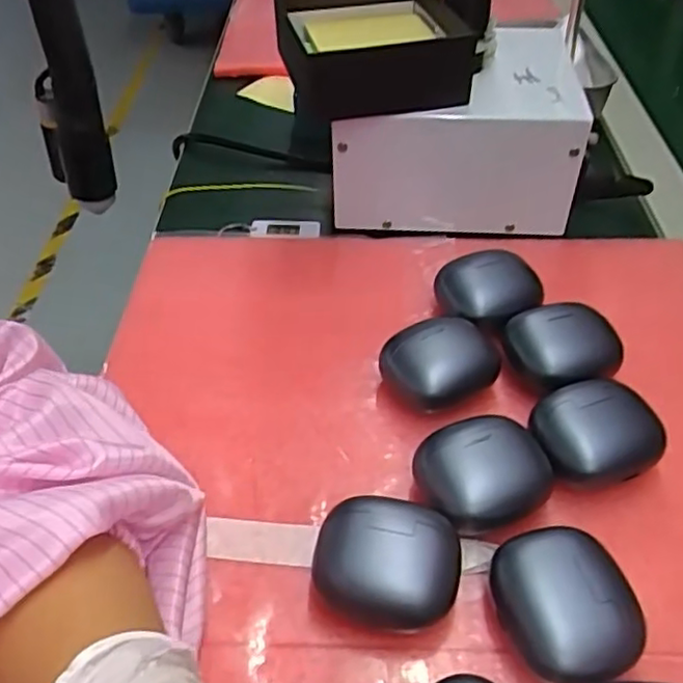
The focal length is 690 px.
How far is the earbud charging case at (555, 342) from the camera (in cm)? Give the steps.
Edges: (503, 347), (623, 347)
Actual size ≈ 6.2 cm
Size in pixels = 623 - 503 = 120 px
Distance = focal length * actual size / size in pixels = 690 * 6.2 / 120 = 35.6 cm
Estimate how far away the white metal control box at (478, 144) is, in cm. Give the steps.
Edges: (330, 129), (591, 127)
Actual size ≈ 17.5 cm
Size in pixels = sqrt((591 - 330)^2 + (129 - 127)^2) = 261 px
Distance = focal length * actual size / size in pixels = 690 * 17.5 / 261 = 46.3 cm
